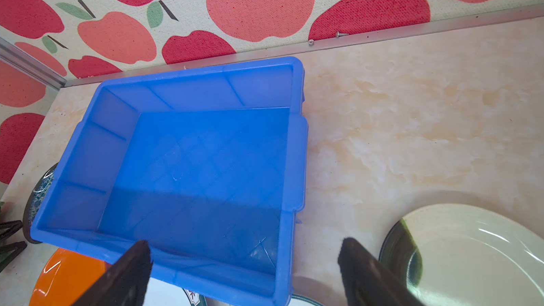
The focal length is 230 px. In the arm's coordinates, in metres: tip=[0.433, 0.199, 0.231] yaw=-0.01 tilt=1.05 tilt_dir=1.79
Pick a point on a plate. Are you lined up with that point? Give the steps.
Plate: pixel (476, 265)
Spot straight below the gripper: (294, 259)
Error right in the picture ≈ 0.154 m
Error up in the picture ≈ -0.005 m
Picture right, in the arm's axes = (cos(yaw), sin(yaw)) = (cos(-0.01), sin(-0.01)) = (1.000, -0.010)
Picture up, in the arm's axes = (-sin(yaw), cos(yaw)) = (0.010, 1.000)
Move = error right · picture right + error up · picture up = 0.154 · (1.000, -0.010) + (-0.005) · (0.010, 1.000) = (0.154, -0.007) m
New position = tip + move = (0.433, 0.199) + (0.154, -0.007) = (0.587, 0.192) m
Distance to move = √(0.154² + (-0.007)²) = 0.154 m
Lined up (within 0.02 m)? 0.154 ≥ 0.02, so no
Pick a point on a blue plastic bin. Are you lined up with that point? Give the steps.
Blue plastic bin: pixel (180, 170)
Spot straight below the gripper: (294, 259)
Error right in the picture ≈ -0.185 m
Error up in the picture ≈ 0.122 m
Picture right, in the arm's axes = (cos(yaw), sin(yaw)) = (cos(-0.01), sin(-0.01)) = (1.000, -0.010)
Picture up, in the arm's axes = (-sin(yaw), cos(yaw)) = (0.010, 1.000)
Move = error right · picture right + error up · picture up = -0.185 · (1.000, -0.010) + 0.122 · (0.010, 1.000) = (-0.184, 0.124) m
New position = tip + move = (0.433, 0.199) + (-0.184, 0.124) = (0.249, 0.323) m
Distance to move = √((-0.184)² + 0.124²) = 0.222 m
Lined up (within 0.02 m)? 0.222 ≥ 0.02, so no
